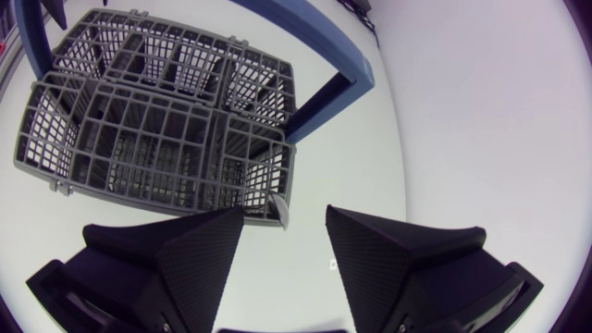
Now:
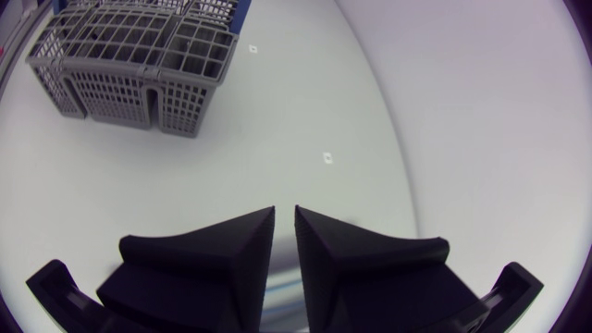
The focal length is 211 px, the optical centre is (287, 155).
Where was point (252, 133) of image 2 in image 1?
[264, 241]
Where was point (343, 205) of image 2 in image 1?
[335, 306]
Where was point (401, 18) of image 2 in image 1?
[449, 102]
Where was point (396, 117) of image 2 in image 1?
[412, 209]
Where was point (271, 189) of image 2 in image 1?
[271, 296]
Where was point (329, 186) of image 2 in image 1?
[327, 290]
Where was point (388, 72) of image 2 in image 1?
[418, 159]
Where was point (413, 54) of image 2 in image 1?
[450, 148]
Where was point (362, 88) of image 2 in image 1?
[388, 177]
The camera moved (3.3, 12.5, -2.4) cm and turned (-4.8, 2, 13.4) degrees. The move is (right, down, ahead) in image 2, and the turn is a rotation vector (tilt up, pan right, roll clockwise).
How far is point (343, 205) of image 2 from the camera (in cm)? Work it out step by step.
Same point in image 1: (335, 306)
Lens distortion: too large to triangulate
Estimated depth: about 33.1 cm
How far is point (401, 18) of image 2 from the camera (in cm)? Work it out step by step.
Same point in image 1: (449, 102)
Lens distortion: too large to triangulate
Estimated depth: about 43.3 cm
